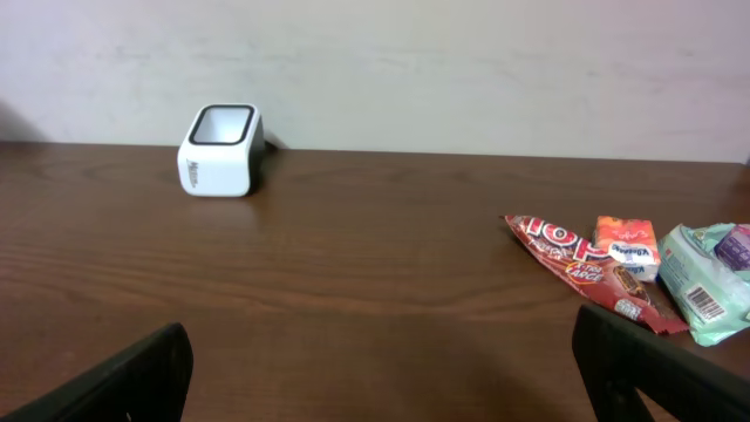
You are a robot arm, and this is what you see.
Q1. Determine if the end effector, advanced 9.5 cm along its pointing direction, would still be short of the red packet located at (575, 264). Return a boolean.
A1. True

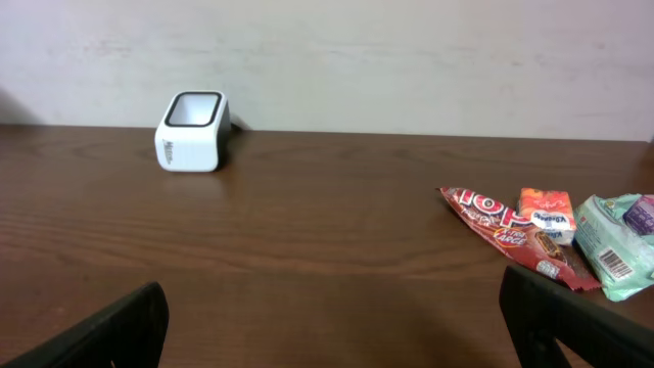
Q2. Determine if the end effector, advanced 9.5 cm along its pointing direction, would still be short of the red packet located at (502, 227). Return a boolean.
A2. True

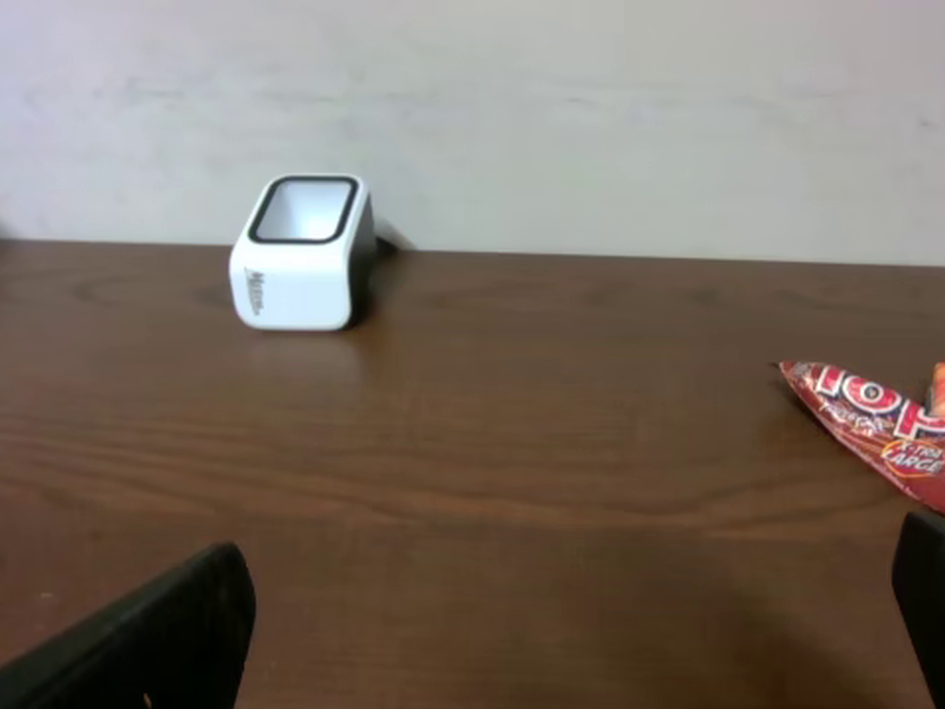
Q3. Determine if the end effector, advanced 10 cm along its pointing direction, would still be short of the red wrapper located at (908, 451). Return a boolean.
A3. True

